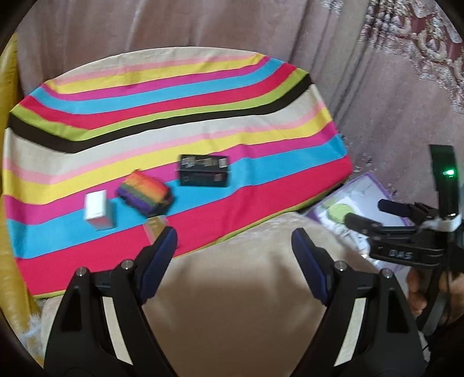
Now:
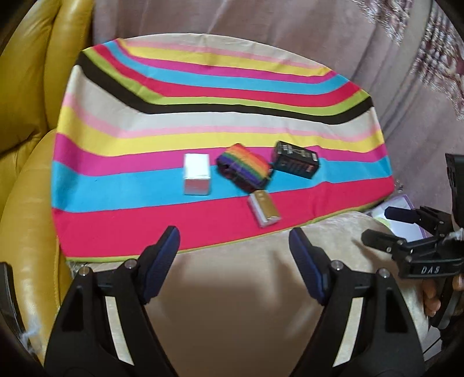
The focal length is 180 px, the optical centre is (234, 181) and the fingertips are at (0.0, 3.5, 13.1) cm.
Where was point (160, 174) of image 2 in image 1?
[79, 214]
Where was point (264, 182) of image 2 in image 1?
[158, 207]
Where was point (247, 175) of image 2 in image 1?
[140, 203]
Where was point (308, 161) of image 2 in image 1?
[213, 171]
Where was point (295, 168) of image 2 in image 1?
[202, 180]
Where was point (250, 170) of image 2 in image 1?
[143, 197]
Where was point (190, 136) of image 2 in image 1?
[104, 168]
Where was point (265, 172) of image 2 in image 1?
[159, 196]
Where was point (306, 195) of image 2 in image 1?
[217, 209]
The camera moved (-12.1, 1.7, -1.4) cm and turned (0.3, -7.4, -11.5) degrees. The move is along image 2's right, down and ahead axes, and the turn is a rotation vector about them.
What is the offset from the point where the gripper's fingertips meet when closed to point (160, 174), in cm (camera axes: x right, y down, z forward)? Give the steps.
Same point in image 1: (79, 214)
Lens distortion: too large to triangulate
Estimated depth: about 25.4 cm
Right of the camera: about -11.2 cm
Down from the camera: about -1.0 cm
Offset = (right, down, depth) - fingertips = (-11.2, -1.0, 25.4) - (0.0, 3.5, 13.1) = (-11.2, -4.5, 12.3) cm
Between the fingers? no
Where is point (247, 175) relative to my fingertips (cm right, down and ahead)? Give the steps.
Same point in image 1: (140, 203)
Lens distortion: too large to triangulate
Estimated depth: about 24.7 cm
Right of the camera = (x - centre x) * depth / focal length = (247 - 234) * 24.7 / 180 = 1.8 cm
Down from the camera = (y - centre y) * depth / focal length = (175 - 181) * 24.7 / 180 = -0.8 cm
Offset = (right, down, depth) - fingertips = (1.8, -0.8, 24.7) - (0.0, 3.5, 13.1) = (1.8, -4.3, 11.6) cm
Between the fingers? no
